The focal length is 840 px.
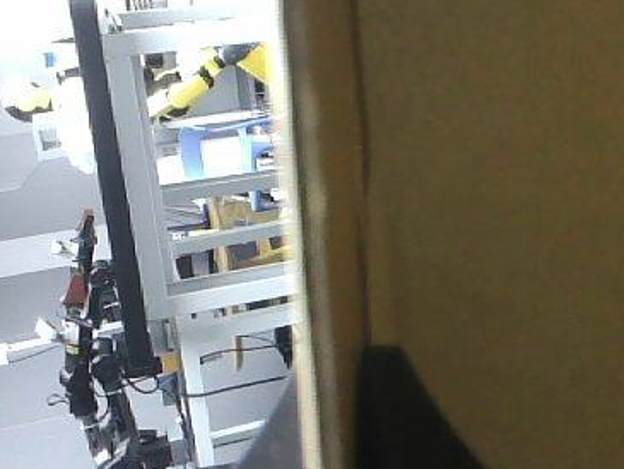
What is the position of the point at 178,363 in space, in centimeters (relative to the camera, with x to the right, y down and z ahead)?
(-30.1, 29.2, 195.0)

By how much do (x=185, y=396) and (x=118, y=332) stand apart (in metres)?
0.248

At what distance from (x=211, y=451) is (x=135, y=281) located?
22.96 inches

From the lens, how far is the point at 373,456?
0.096 m

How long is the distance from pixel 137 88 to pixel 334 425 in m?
1.646

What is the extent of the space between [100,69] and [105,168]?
199 mm

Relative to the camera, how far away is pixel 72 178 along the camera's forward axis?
17.301 feet

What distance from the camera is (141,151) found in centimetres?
170.4

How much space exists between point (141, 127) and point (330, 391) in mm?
1643

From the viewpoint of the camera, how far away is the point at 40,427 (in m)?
3.724

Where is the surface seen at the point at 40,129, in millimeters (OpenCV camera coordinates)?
(-861, -336, 2711)

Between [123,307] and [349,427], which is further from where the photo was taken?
[123,307]

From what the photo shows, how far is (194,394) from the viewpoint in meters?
2.030

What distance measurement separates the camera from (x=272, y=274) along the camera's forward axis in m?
1.984

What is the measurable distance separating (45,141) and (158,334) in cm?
110.7

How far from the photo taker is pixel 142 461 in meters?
2.121

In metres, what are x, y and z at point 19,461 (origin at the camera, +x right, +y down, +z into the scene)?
(-1.178, 0.913, 3.543)

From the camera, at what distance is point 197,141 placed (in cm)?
427.5

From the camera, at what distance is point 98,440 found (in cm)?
200.7
